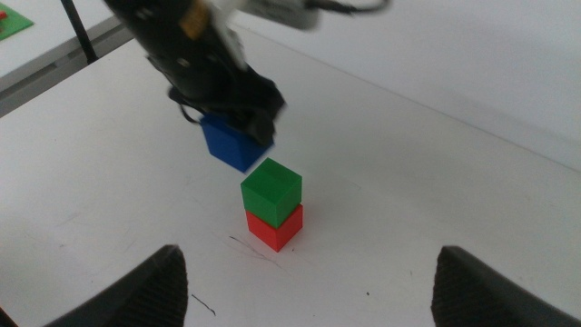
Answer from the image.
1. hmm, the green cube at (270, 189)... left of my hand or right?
The green cube at (270, 189)? left.
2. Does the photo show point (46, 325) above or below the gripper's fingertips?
In the photo, point (46, 325) is below the gripper's fingertips.
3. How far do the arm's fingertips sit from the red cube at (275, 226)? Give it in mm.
About 356 mm.
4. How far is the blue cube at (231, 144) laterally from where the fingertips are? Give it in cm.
That's 5.9 cm to the left.
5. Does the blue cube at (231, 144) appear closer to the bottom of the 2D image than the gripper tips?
No.
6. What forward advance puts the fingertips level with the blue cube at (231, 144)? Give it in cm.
The blue cube at (231, 144) is 24.8 cm ahead.
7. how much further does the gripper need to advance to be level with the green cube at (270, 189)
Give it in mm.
Around 310 mm to go.
